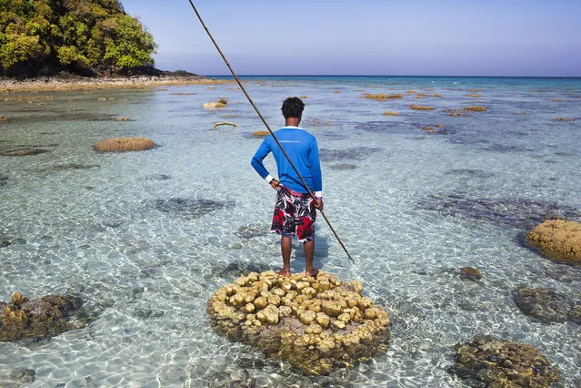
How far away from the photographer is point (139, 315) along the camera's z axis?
7.04 metres

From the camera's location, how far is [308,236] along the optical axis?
23.5 ft

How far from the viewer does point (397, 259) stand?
9445mm

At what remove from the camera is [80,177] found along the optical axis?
16062 millimetres

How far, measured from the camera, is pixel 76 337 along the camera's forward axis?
6375 millimetres

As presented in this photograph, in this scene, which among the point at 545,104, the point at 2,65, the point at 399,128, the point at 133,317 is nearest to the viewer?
the point at 133,317

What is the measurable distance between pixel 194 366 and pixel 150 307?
6.55ft

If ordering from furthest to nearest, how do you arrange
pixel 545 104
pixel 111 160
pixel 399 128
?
pixel 545 104
pixel 399 128
pixel 111 160

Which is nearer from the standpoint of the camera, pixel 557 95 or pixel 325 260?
pixel 325 260

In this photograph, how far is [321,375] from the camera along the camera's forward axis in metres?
5.52

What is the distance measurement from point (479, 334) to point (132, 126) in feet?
97.0

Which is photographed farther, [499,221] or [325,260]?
[499,221]

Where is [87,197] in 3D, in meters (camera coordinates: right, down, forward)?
(-6.94, 0.11, 13.63)

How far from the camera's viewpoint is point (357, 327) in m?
6.37

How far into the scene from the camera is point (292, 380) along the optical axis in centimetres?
544

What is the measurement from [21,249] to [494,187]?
15444mm

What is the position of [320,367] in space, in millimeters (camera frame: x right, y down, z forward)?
(426, 2458, 5656)

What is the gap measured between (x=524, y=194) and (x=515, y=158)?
6.97 meters

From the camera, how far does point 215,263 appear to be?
30.0ft

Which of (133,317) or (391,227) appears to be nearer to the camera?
(133,317)

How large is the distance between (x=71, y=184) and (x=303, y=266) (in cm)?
1061

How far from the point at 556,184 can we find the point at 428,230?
8.14m

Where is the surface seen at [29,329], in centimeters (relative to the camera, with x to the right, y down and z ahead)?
(-427, 221, 652)
